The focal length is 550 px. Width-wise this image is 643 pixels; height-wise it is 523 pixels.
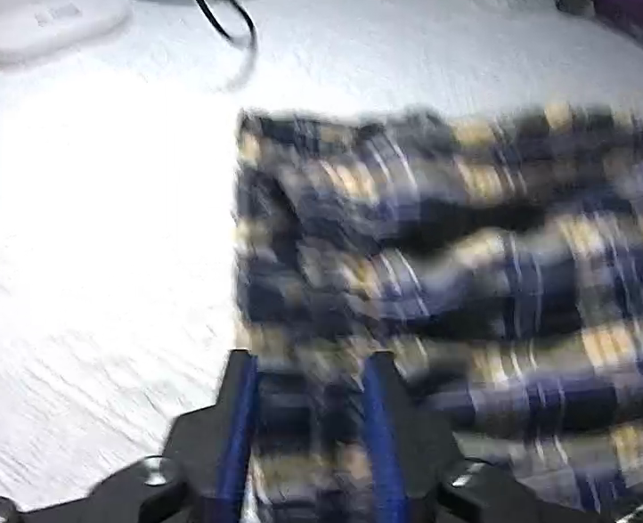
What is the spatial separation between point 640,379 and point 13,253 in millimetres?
228

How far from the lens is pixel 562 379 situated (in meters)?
0.16

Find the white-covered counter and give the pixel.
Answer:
(29, 210)

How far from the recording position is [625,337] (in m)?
0.16

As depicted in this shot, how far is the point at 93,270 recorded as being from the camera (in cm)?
18.8

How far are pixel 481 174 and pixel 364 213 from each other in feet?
0.14

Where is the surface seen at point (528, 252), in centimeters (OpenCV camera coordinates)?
(6.8, -0.2, 16.9)

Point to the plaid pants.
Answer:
[503, 282]

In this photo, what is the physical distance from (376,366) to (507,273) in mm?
69

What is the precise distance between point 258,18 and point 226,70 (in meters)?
0.07

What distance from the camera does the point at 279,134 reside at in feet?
0.75

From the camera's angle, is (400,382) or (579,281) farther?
(579,281)

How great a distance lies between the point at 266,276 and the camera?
0.621 feet

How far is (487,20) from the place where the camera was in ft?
1.32

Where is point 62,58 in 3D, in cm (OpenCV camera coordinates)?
(-14.5, -11.2, 26.5)

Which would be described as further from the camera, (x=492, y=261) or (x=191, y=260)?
(x=191, y=260)

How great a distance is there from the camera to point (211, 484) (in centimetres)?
7.7

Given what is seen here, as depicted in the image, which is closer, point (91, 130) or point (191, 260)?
point (191, 260)

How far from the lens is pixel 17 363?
15.8cm
